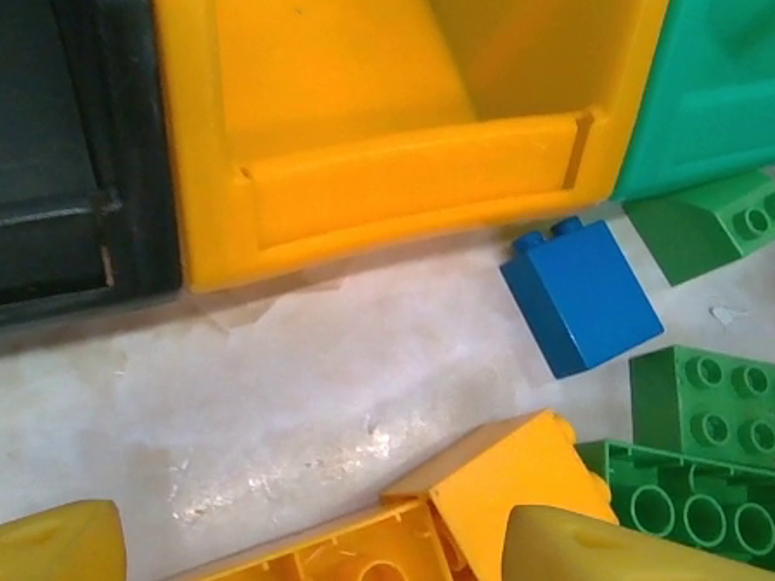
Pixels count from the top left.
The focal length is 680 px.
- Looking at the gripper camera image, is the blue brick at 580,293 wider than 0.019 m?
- yes
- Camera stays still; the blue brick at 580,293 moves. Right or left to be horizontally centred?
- left
